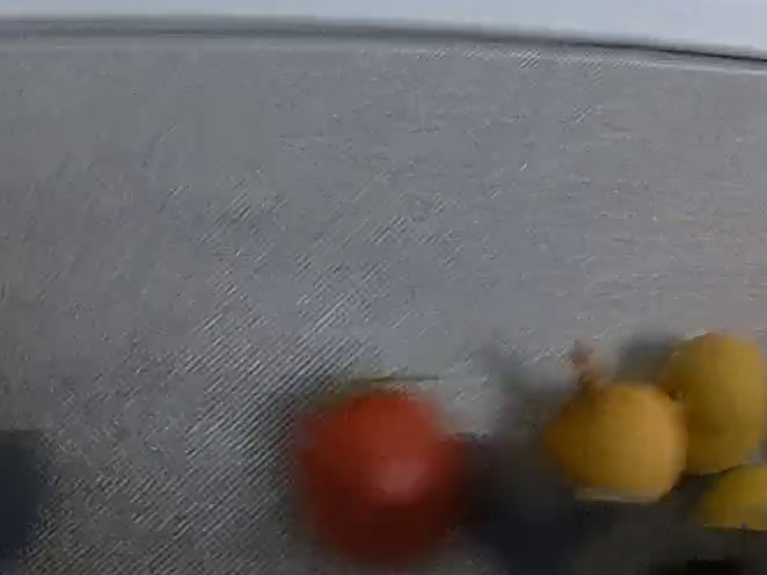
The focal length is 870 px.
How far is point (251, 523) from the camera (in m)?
0.157
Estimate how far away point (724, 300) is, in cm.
17.5
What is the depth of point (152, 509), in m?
0.158
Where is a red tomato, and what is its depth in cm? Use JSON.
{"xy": [378, 475], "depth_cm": 14.3}
